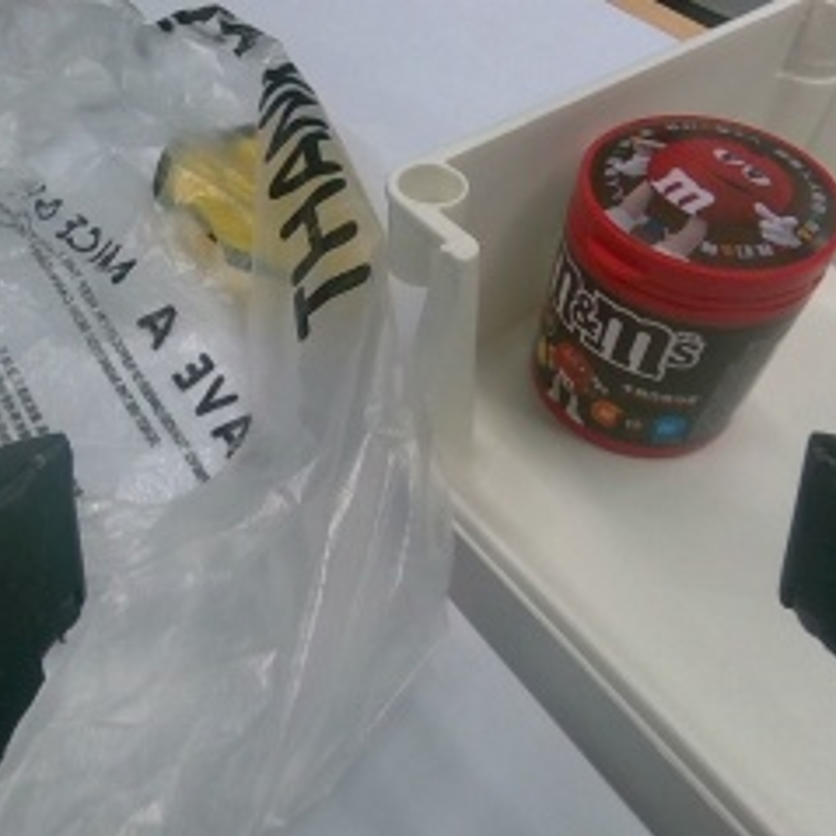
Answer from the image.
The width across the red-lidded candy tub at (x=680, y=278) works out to 5.9 cm.
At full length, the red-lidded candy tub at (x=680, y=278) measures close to 9.3 cm.
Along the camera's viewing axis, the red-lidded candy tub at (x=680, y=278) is 17.3 cm out.
